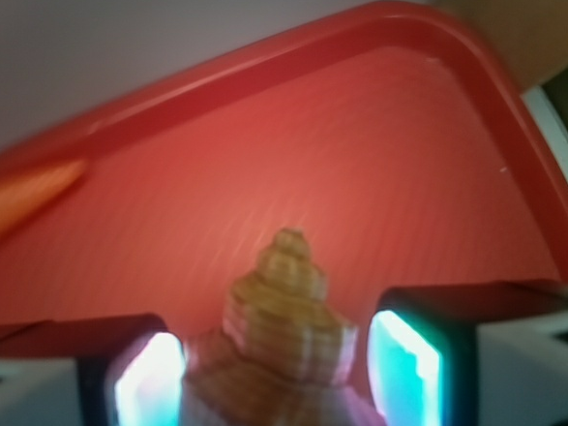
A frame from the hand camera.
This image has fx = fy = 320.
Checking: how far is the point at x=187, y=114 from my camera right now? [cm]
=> 15.9 centimetres
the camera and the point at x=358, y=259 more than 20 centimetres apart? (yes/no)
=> no
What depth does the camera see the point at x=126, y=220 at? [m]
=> 0.150 metres
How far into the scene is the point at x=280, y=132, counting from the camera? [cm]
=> 16.4 centimetres
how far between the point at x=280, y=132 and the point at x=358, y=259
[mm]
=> 75 millimetres
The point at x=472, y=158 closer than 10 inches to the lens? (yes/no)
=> yes
